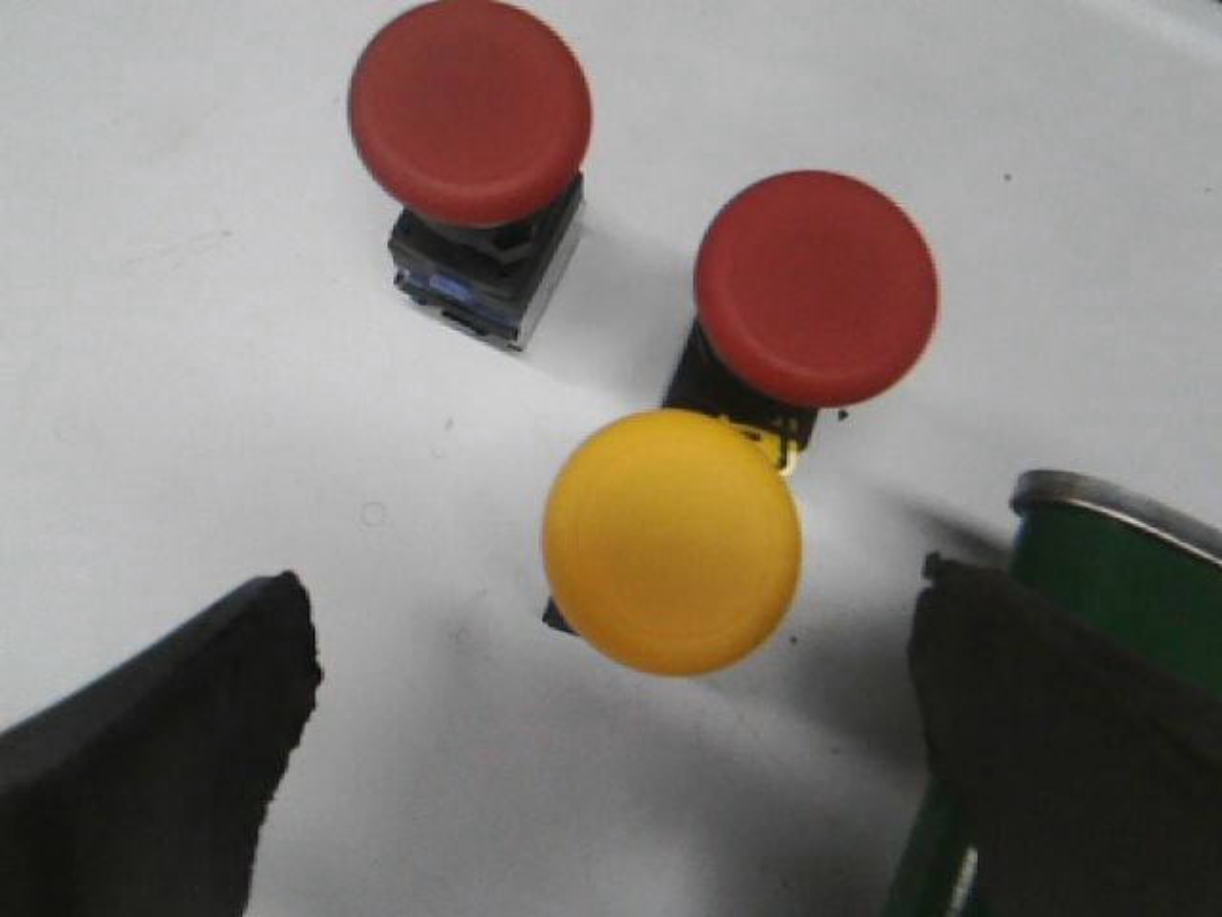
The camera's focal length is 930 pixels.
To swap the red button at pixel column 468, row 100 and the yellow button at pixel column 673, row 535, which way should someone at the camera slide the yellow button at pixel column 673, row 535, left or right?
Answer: left
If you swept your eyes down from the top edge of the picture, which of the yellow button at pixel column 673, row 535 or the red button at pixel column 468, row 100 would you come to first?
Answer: the red button
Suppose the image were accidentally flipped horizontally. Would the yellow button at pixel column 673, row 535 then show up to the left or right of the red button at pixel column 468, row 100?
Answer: left
